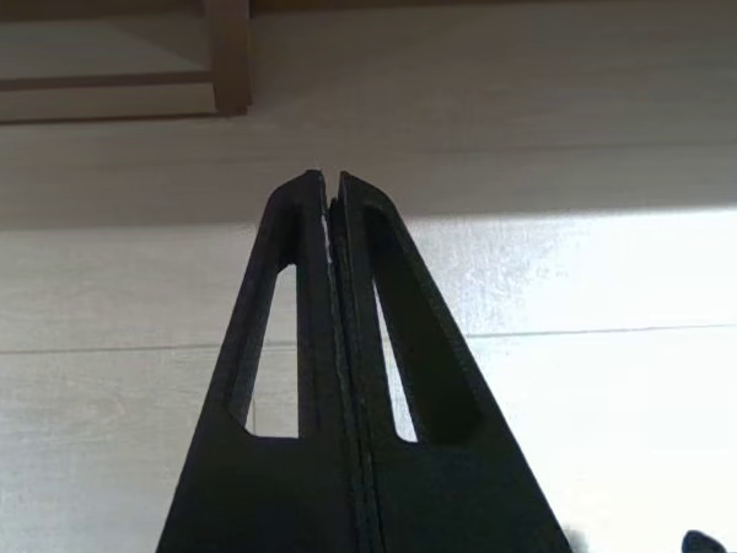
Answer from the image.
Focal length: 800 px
Query: Is the point at column 114, row 128 nearer than 61 cm to the camera or not? (yes/no)
Result: no
Query: What depth does the camera see the point at column 458, row 117 at?
Result: 84.0 cm
Query: What depth does the camera see the point at column 521, row 48 at?
Result: 88.2 cm
Query: does the point at column 573, row 350 exceed 200 cm in distance from the camera
(yes/no)
Result: no
Query: How far does the camera sit from the point at column 638, row 347?
Result: 76.1 cm
Query: If I drew a straight line from the point at column 573, row 350 to the point at column 114, row 128, how long would it be?
Result: 49.8 cm
